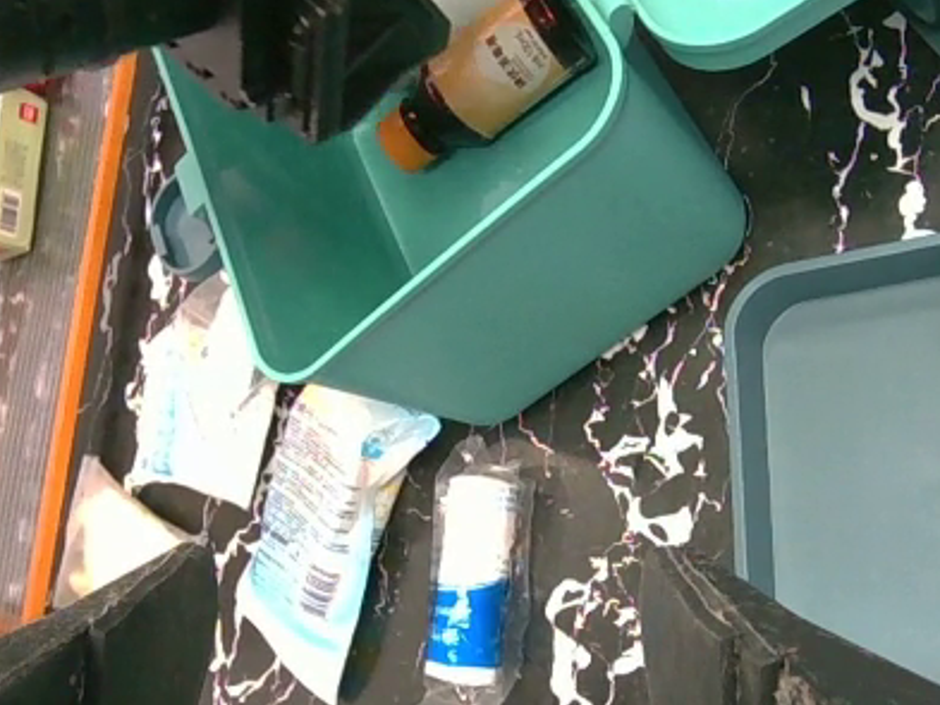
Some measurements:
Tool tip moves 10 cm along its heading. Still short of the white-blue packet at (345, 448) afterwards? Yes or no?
Yes
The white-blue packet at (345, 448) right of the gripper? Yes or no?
No
